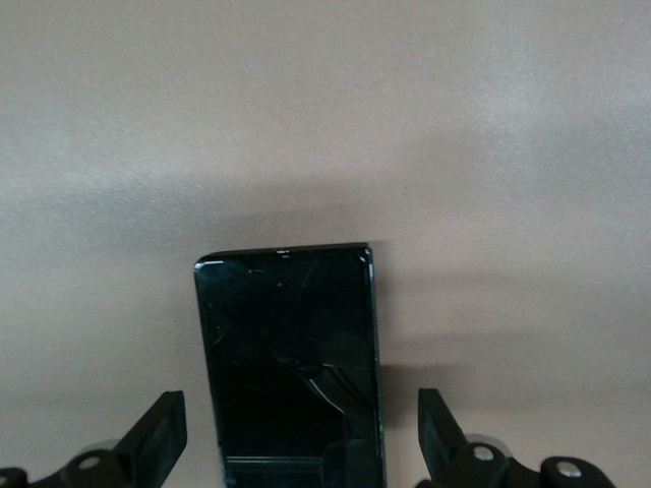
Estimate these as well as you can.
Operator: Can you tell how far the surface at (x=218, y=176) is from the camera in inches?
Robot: I'd estimate 6.2 inches.
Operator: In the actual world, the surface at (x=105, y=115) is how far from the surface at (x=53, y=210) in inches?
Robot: About 1.9 inches, straight-line.
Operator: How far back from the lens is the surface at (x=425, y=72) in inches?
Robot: That's 5.7 inches.
